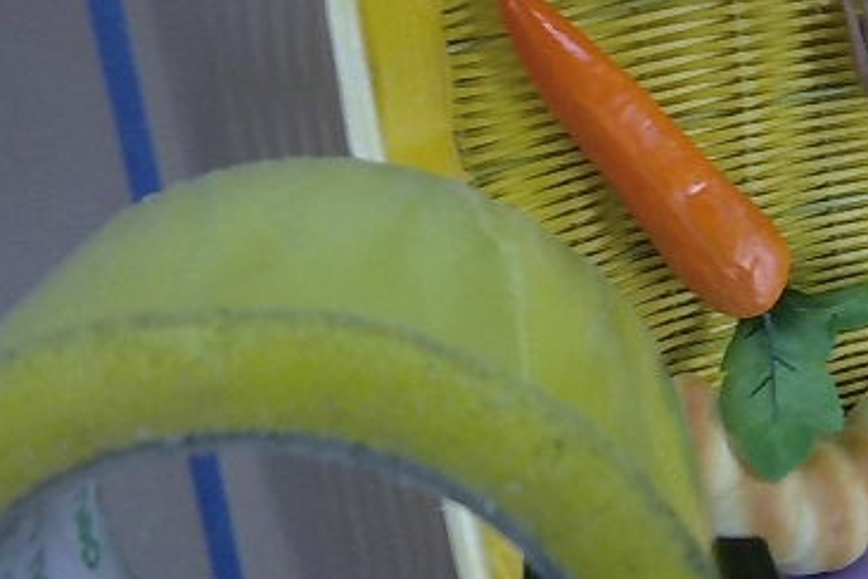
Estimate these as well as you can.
Input: Versus the carrot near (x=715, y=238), is the tape further right or further left in the image?
A. left B. right
Output: A
Input: Is the tape supposed to come closer to the camera or go farther from the camera to get to the carrot?
A. farther B. closer
Output: A
Input: Does the carrot measure under 7 cm across?
A. Yes B. No
Output: A
